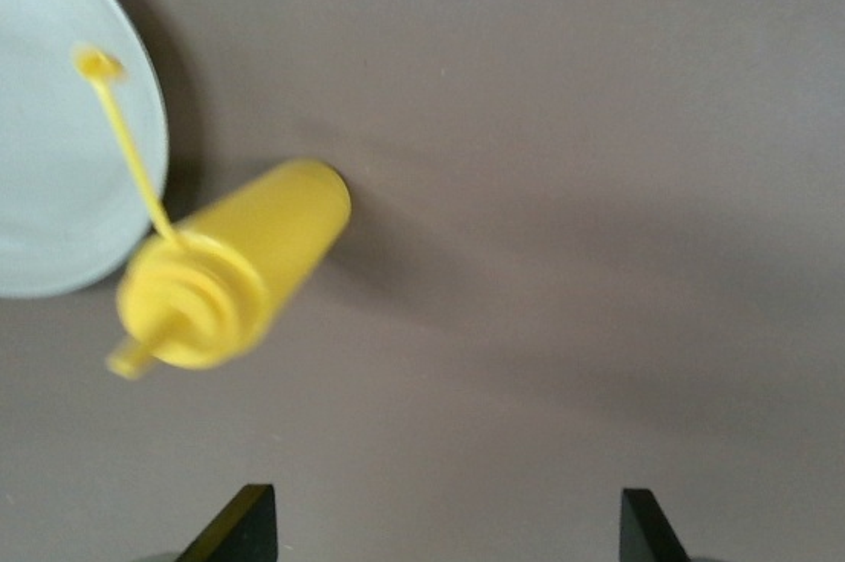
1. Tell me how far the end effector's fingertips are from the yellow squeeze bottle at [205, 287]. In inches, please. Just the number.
4.3
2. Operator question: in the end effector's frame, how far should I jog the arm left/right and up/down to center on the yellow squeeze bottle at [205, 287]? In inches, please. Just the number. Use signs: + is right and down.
-3.3, -2.2
